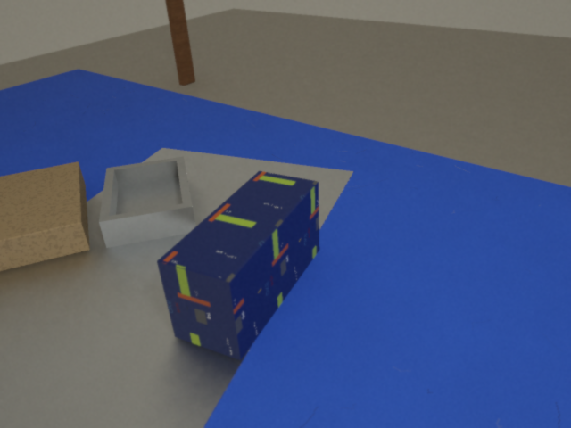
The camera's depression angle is 32°.
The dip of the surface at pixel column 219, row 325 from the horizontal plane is 90°.
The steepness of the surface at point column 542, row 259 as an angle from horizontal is 0°.
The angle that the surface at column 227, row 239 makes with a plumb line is 90°.
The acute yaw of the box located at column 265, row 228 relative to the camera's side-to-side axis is 64°.
